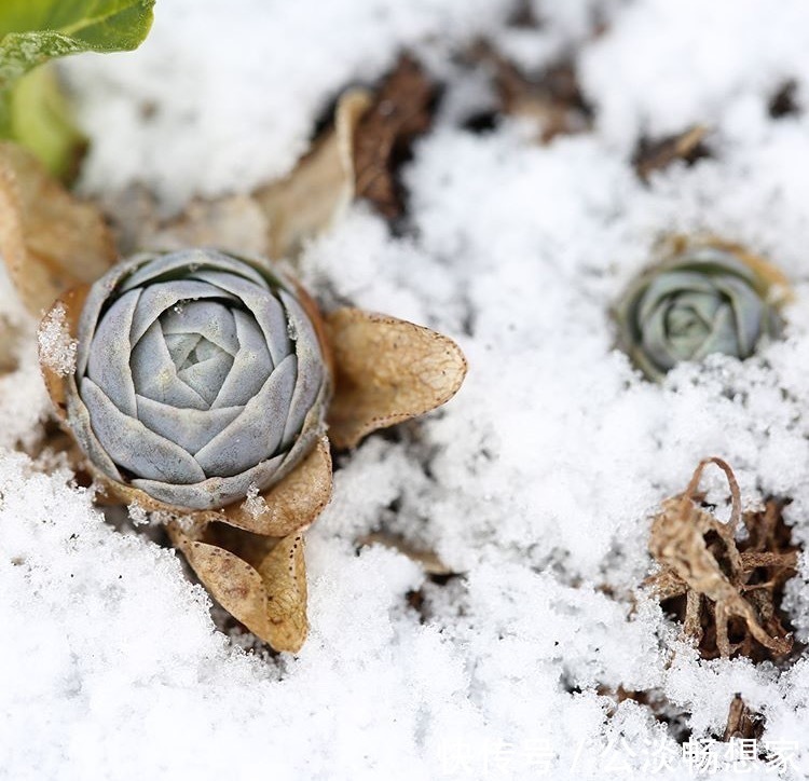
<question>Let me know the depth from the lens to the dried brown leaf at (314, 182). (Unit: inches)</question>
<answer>5.6 in.</answer>
